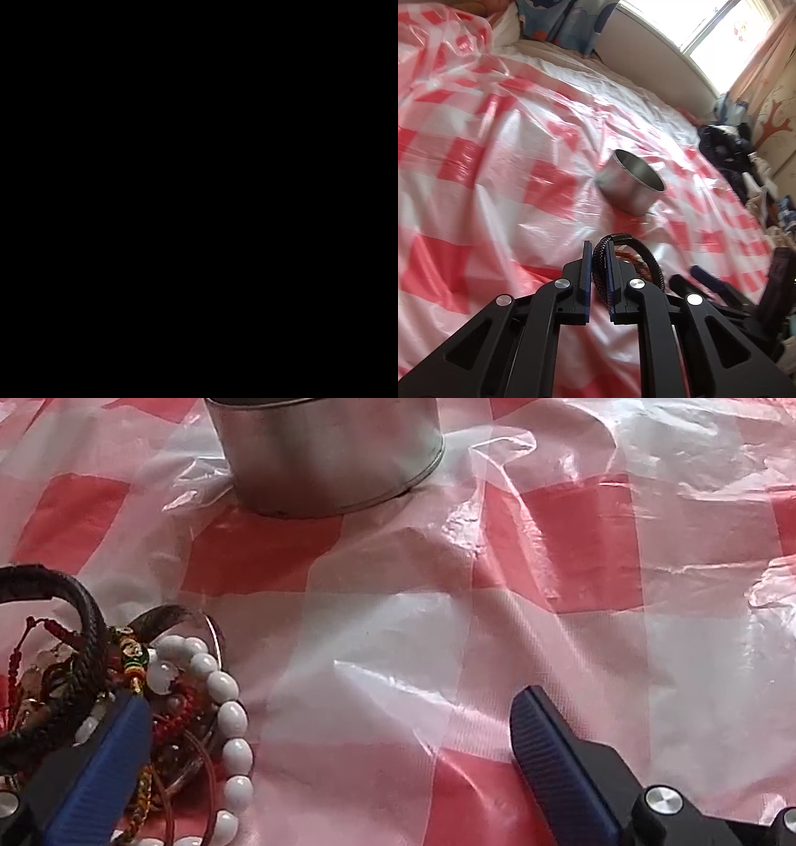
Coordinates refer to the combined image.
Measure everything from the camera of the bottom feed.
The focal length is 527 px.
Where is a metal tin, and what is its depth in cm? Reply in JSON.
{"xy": [329, 433], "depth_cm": 18.4}
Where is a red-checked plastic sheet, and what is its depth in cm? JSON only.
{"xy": [668, 585], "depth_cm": 13.7}
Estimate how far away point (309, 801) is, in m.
0.13
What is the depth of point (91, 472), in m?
0.25
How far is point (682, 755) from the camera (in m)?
0.10
